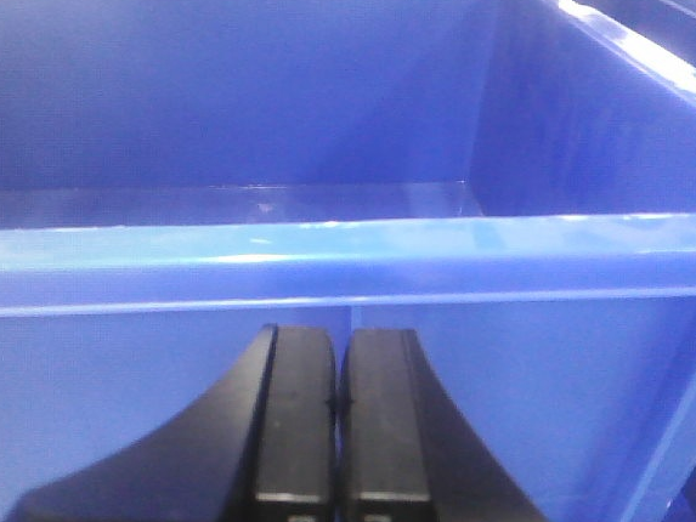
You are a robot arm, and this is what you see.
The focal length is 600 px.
What's the spatial distance between point (15, 222) and the blue crate at (311, 266) in centimeters? Answer in a sentence.

The distance from point (15, 222) to the blue crate at (311, 266) is 40.2 centimetres.

Does the camera see point (181, 472) at a greater distance than the blue crate at (311, 266)?

No

Looking at this photo, what's the depth of point (385, 393) in centimeters? Answer in a sentence.

Along the camera's viewing axis, point (385, 393) is 9.8 centimetres out.

How far back from the lens is point (243, 453) in centimeters? Answer in a sentence.

The photo places point (243, 453) at a depth of 7.8 centimetres.

Give me the range from the camera to point (15, 222). Measure in centimeters. Answer in a sentence.

Relative to the camera, point (15, 222) sits at a depth of 44.6 centimetres.

Looking at this photo, is point (11, 183) farther from the camera than point (113, 21)?

Yes

